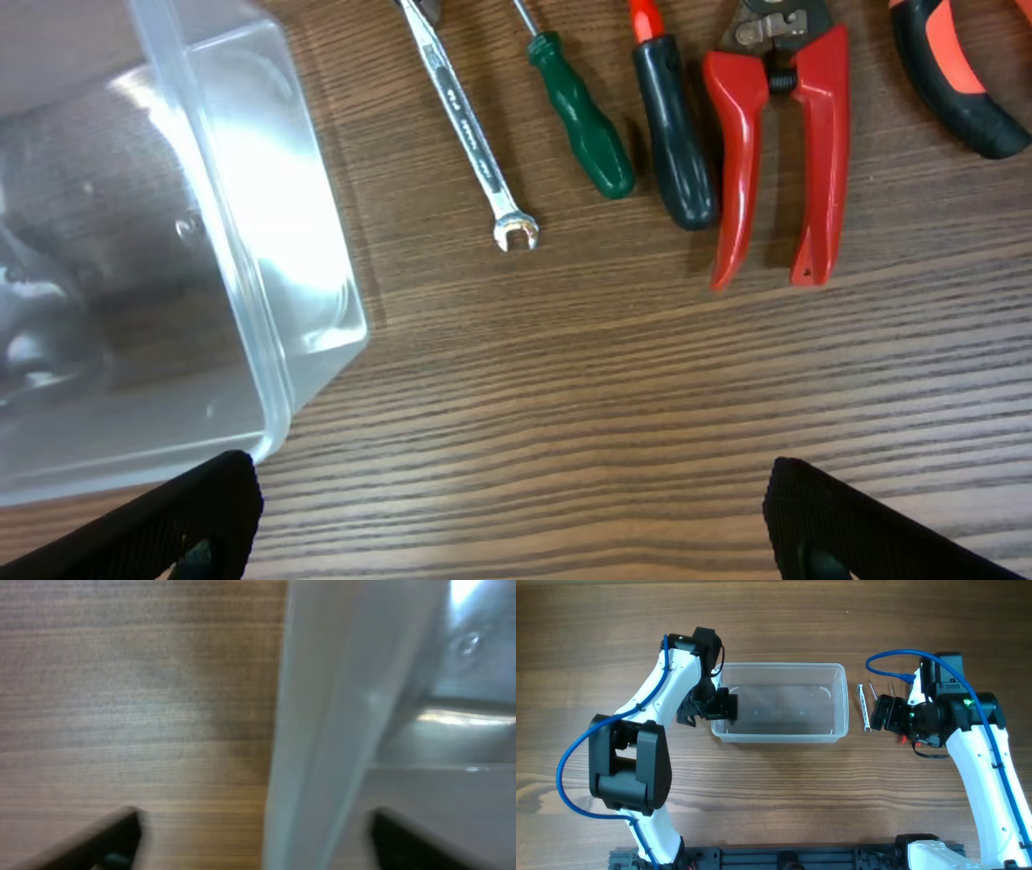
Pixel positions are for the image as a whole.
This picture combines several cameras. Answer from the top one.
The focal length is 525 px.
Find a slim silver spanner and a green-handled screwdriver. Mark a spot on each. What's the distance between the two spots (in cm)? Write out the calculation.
Slim silver spanner: pixel (468, 137), depth ≈ 22.1 cm
Green-handled screwdriver: pixel (576, 120), depth ≈ 21.2 cm
Offset across the image ≈ 4.5 cm
Depth offset = 22.1 − 21.2 = 0.9 cm
Distance = √(offset across the image² + depth offset²) = √(4.5² + 0.9²) = 4.6 cm
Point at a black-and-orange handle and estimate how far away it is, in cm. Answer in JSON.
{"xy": [952, 81], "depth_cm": 18.6}
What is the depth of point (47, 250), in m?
0.29
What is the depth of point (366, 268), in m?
0.26
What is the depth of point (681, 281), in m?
0.23
